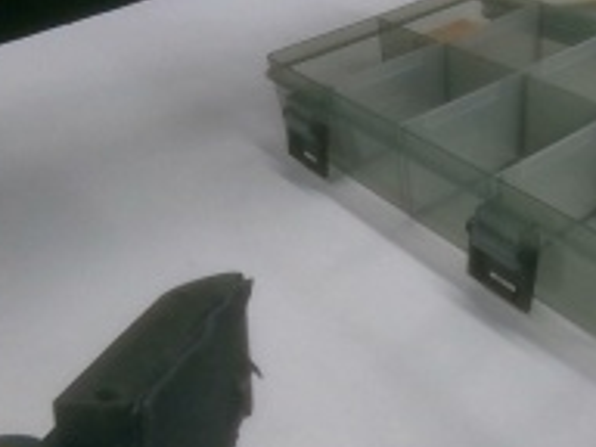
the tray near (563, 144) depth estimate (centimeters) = 21.7
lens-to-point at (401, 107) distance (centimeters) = 30.4
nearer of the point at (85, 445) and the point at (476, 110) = point at (85, 445)
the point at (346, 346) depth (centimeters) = 22.3
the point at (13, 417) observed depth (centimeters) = 22.4
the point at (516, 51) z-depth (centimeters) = 32.7
